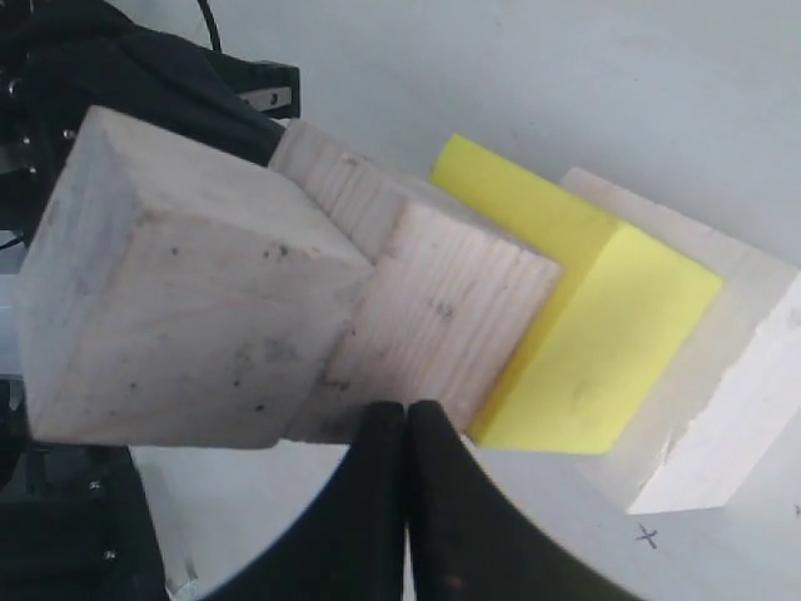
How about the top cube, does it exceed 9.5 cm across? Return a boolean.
false

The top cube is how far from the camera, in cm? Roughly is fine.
9 cm

